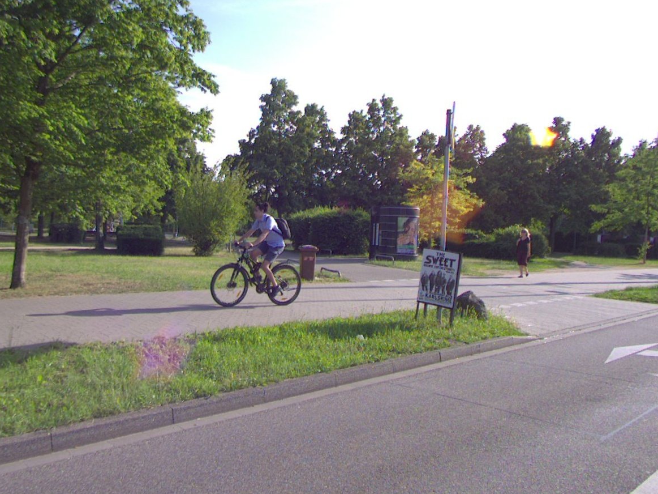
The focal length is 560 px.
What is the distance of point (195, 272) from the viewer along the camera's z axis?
16.0m

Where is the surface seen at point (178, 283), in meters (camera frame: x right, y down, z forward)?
(-3.45, 0.80, 12.57)

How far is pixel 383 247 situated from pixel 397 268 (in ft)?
22.2

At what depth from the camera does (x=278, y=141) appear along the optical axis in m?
47.7

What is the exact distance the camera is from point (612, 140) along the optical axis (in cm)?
5887

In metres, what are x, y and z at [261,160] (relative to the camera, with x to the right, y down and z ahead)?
(-5.58, -6.75, 45.38)

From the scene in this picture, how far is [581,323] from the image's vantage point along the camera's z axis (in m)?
11.2

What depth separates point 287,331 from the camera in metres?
7.59

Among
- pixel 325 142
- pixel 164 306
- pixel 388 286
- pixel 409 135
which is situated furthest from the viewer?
pixel 409 135

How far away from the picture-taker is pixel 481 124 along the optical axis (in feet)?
184

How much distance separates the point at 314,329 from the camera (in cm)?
783

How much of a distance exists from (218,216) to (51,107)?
1899 cm

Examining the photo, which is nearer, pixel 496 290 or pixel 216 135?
pixel 216 135

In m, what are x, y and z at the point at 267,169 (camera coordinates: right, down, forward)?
(-5.02, -6.06, 45.55)

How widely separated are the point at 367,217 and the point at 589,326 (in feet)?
74.0

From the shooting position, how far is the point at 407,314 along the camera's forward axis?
999cm

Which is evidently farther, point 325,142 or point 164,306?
point 325,142

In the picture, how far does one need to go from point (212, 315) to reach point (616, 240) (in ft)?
201

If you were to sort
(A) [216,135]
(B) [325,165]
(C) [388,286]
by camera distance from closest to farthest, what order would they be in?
(A) [216,135], (C) [388,286], (B) [325,165]

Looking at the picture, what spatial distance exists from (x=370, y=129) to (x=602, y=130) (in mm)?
24490

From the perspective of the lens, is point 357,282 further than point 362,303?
Yes

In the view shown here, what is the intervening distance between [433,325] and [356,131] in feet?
161

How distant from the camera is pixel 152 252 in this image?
2613cm
